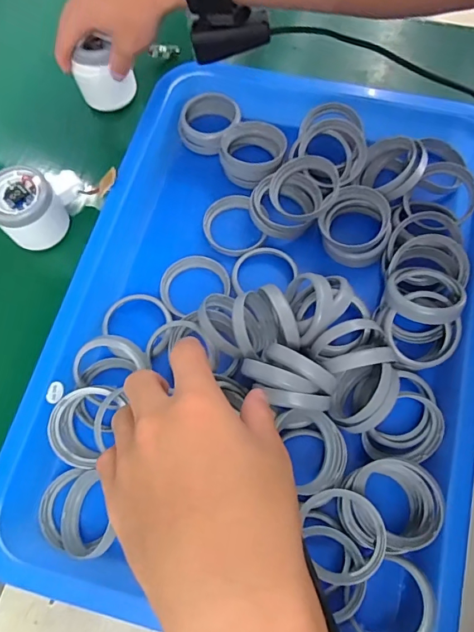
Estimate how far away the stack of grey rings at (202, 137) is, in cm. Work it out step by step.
Opposite edges: (209, 92), (209, 156)
True size ≈ 6.3 cm
Size in pixels = 156 − 92 = 64 px
Focal length ≈ 440 px
Depth = focal length × true size / size in pixels = 440 × 6.3 / 64 = 43.3 cm
